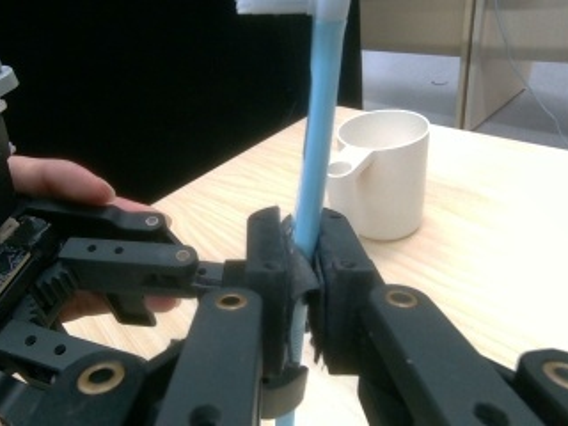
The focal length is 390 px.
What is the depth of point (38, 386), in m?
0.113
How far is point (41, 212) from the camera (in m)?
0.148
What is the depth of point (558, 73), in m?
1.985
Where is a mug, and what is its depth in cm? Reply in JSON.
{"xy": [380, 173], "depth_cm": 30.2}
